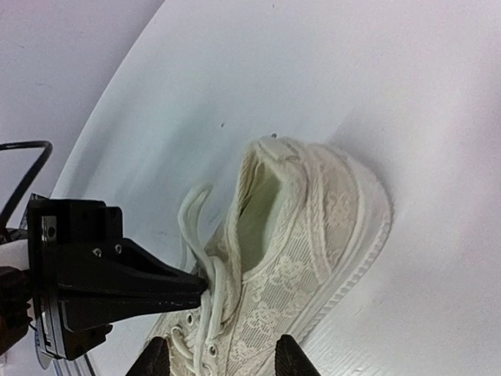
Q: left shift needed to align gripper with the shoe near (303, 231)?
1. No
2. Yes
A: 1
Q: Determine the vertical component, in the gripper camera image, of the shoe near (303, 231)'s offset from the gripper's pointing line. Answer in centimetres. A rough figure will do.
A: 2 cm up
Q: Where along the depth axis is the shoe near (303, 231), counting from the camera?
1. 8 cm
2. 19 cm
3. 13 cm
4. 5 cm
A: 3
